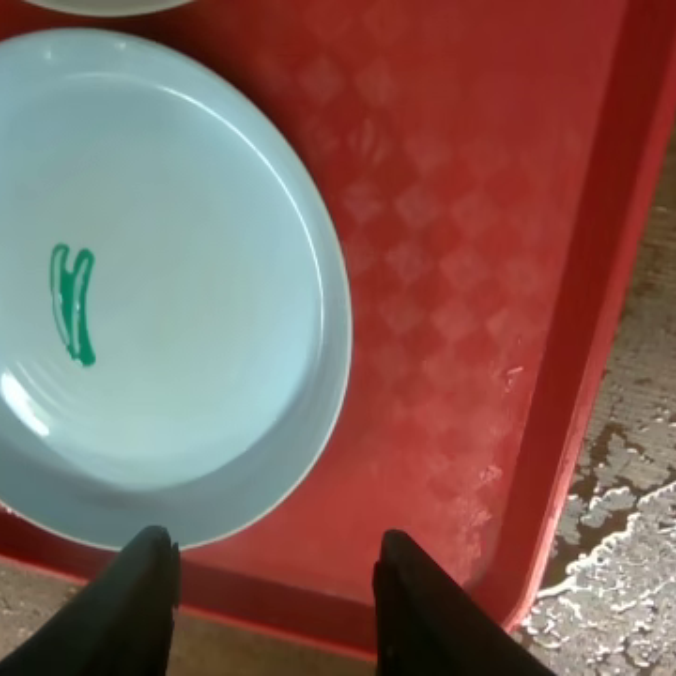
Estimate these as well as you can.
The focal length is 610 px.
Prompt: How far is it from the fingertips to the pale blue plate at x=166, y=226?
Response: From the end effector fingertips to the pale blue plate it is 14.7 cm.

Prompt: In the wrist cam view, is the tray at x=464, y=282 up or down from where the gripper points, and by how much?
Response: In end-effector coordinates, the vertical delta from the gripper's pointing axis to the tray is 0.3 cm up.

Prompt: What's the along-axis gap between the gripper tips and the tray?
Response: Counting only the direction the gripper points, the tray is ahead of the jaw tips by 11.9 cm.

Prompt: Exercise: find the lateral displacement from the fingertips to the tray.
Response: Compared with the fingertips, the tray sits off to the side by 6.3 cm right.

